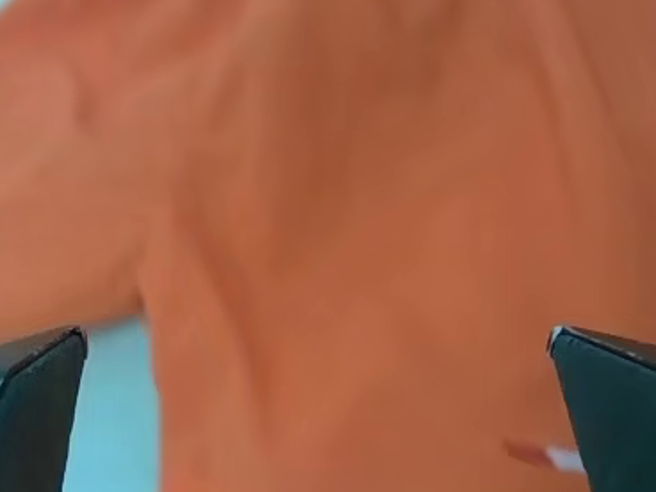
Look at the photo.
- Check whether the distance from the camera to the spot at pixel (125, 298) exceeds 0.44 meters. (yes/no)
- no
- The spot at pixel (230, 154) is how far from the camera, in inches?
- ~11.8 inches
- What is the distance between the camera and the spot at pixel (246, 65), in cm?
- ~32.2 centimeters
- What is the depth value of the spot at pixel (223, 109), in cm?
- ~31.3 centimeters
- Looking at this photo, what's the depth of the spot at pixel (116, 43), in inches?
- ~15.4 inches
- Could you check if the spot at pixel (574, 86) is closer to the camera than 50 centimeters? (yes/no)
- yes
